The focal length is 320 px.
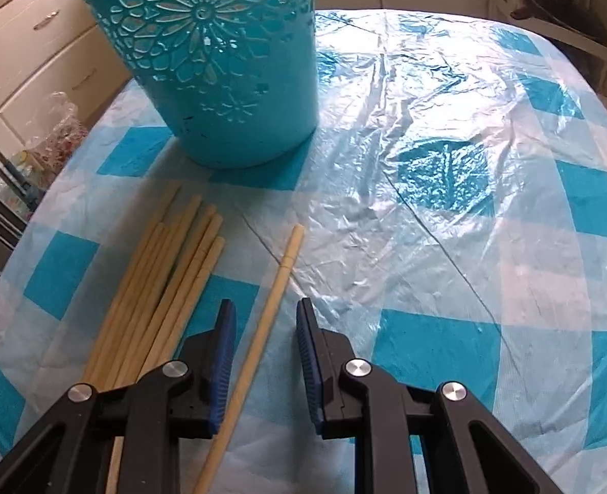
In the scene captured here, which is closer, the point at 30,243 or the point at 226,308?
the point at 226,308

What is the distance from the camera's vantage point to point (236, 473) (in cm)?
9.8

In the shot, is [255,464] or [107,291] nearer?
[255,464]

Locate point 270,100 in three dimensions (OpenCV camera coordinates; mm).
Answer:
(-16, -75, 148)

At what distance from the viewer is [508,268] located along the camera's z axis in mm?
126

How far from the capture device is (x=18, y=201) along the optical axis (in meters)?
0.59

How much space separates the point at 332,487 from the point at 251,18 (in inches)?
7.52

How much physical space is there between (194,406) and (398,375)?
0.08 m

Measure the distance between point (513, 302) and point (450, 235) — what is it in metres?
0.04

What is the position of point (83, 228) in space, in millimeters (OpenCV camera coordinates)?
(-151, -11, 178)

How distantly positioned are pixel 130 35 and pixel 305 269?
0.14m

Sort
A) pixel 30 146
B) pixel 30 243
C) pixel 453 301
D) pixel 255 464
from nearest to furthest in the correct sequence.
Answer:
pixel 255 464
pixel 453 301
pixel 30 243
pixel 30 146

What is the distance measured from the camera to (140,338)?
133 millimetres

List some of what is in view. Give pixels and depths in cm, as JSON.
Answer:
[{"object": "blue-and-white checked tablecloth", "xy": [472, 197], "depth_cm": 14.9}, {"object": "single chopstick", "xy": [267, 315], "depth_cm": 13.5}, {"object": "teal cut-out plastic holder", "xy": [207, 44], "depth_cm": 11.0}]

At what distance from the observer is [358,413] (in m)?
0.07

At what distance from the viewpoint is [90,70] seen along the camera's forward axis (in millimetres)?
948

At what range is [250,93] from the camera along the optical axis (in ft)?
0.46

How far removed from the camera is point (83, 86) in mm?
947
